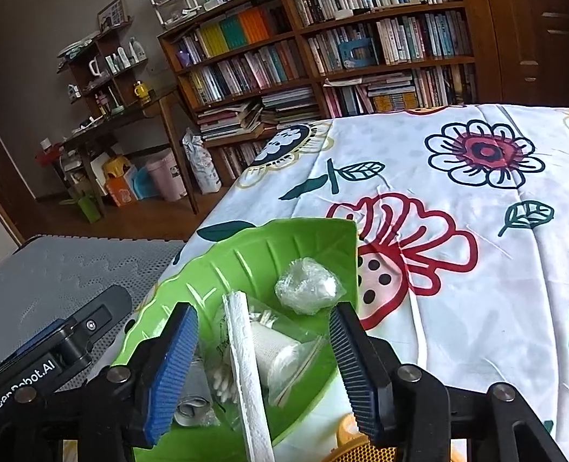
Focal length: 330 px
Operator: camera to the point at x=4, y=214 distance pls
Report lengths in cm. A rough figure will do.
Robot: In camera coordinates, the point at x=4, y=214 has a depth of 230 cm.
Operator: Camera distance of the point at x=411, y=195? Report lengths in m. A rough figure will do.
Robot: The camera is separated from the point at x=411, y=195 by 0.33 m.
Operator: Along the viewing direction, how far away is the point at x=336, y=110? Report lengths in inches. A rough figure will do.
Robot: The estimated depth of the point at x=336, y=110 from the camera is 63 in.
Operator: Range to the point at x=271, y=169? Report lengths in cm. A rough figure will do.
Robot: The z-distance from the camera to the point at x=271, y=169 is 48 cm.
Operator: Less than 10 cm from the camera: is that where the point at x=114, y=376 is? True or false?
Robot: True.
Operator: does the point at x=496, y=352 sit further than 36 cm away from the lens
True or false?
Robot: False.
